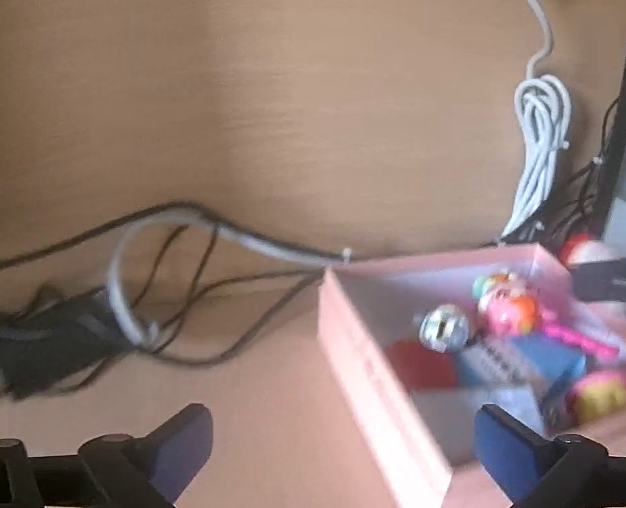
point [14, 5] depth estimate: 28 cm
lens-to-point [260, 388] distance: 35 cm
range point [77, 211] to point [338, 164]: 21 cm
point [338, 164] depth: 41 cm
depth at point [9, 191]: 34 cm
